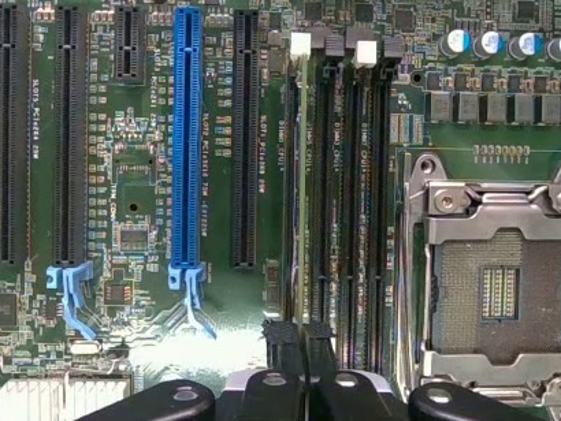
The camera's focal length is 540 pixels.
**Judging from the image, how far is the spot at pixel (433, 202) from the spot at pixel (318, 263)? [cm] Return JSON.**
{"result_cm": 4.7}

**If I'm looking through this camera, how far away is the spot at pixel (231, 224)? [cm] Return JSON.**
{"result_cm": 19.6}

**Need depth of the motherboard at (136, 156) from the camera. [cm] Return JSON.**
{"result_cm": 19.3}

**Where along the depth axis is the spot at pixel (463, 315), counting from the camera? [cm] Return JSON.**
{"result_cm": 20.3}

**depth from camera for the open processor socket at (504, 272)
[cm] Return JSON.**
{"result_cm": 20.2}

